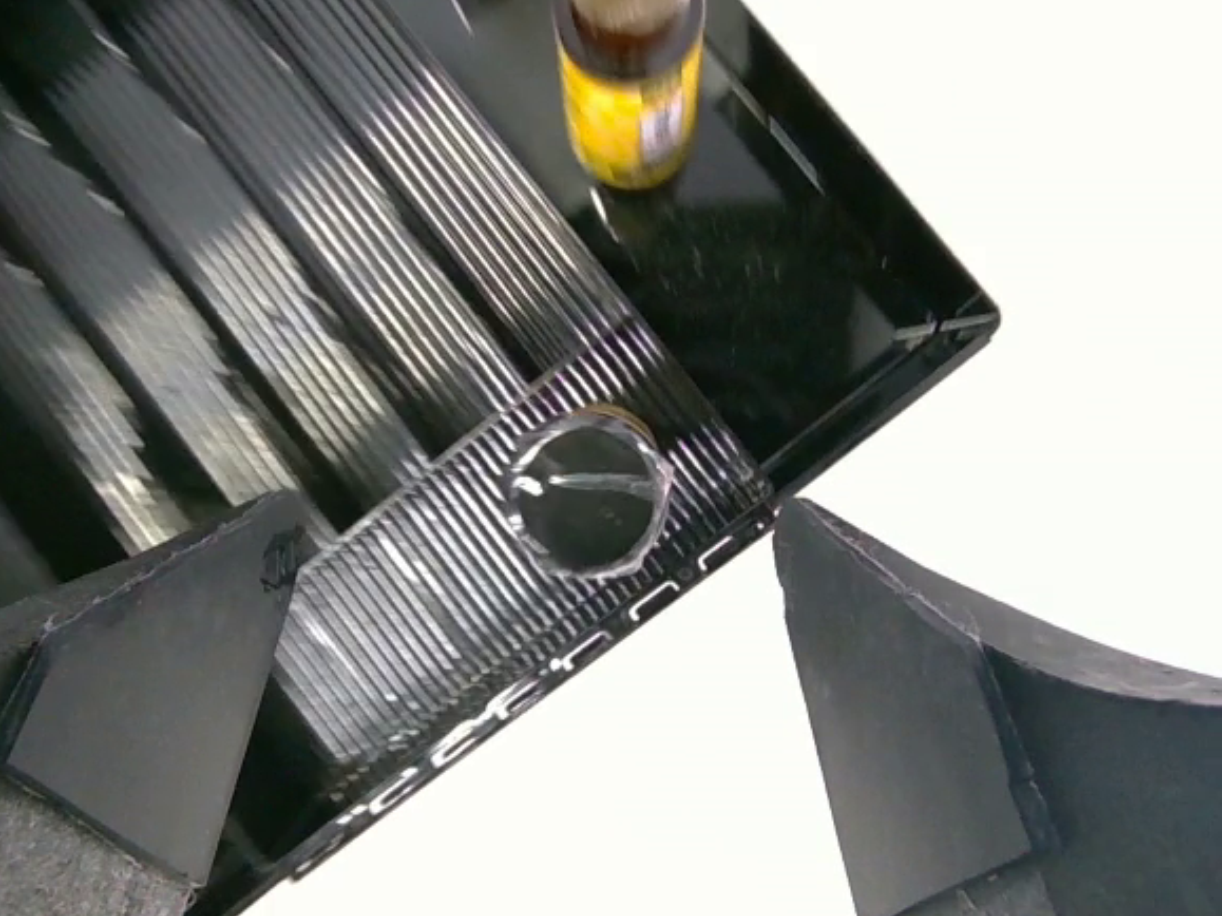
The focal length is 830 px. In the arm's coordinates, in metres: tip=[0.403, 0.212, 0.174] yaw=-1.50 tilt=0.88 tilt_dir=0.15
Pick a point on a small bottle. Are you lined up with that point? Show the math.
Small bottle: at (634, 5)
Spot straight below the gripper: (565, 487)
Error right in the image ≈ 0.017 m
Error up in the image ≈ 0.101 m
Image right, in the arm's axes = (cos(yaw), sin(yaw)) = (cos(-1.50), sin(-1.50)) = (0.071, -0.997)
Image up, in the arm's axes = (-sin(yaw), cos(yaw)) = (0.997, 0.071)
Move = error right * image right + error up * image up = 0.017 * (0.071, -0.997) + 0.101 * (0.997, 0.071) = (0.102, -0.010) m
Goal = tip + move = (0.403, 0.212) + (0.102, -0.010) = (0.505, 0.202) m
Length of the move = sqrt(0.102^2 + (-0.010)^2) = 0.102 m
Lined up (within 0.02 m)? 0.102 >= 0.02, so no
